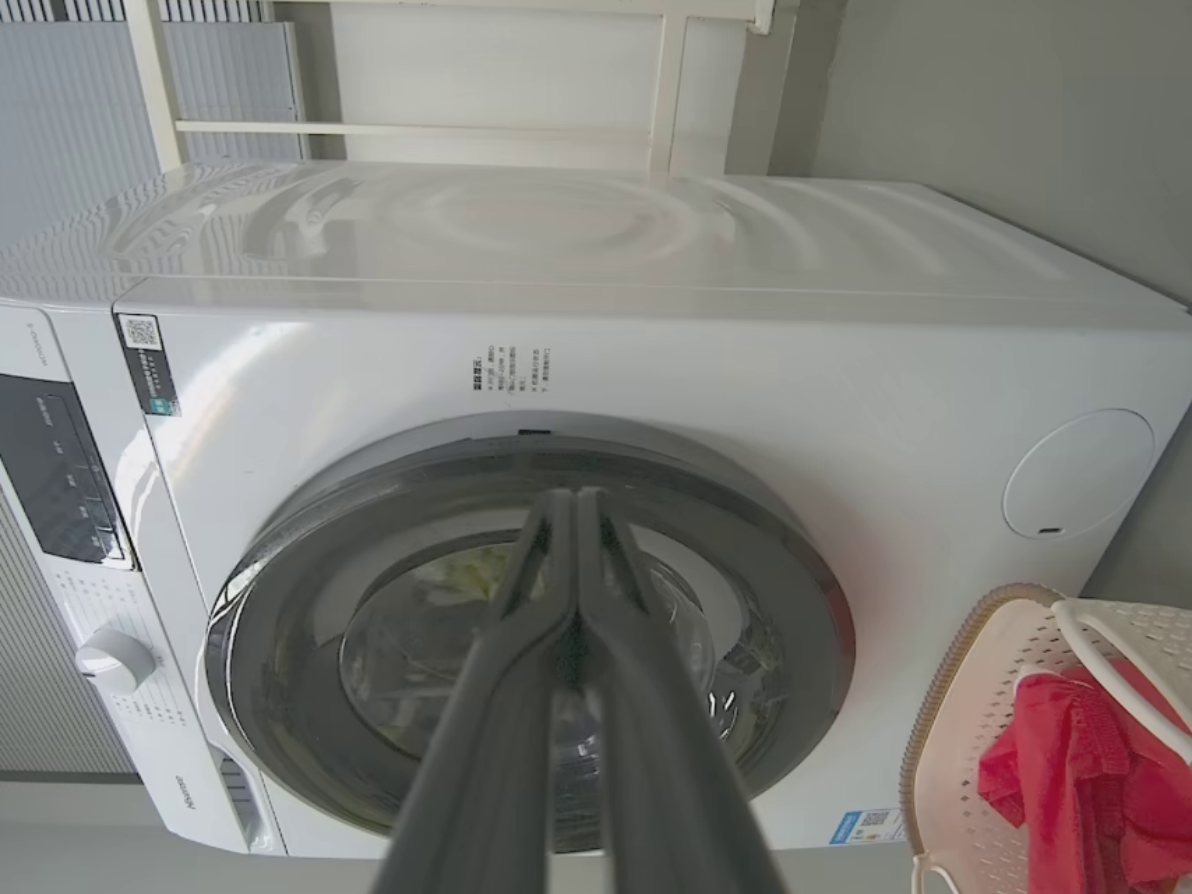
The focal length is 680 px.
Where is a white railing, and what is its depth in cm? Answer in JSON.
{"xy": [670, 0], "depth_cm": 94.2}
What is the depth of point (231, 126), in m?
1.004
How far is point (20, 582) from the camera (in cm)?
136.8
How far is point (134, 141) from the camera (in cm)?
99.8
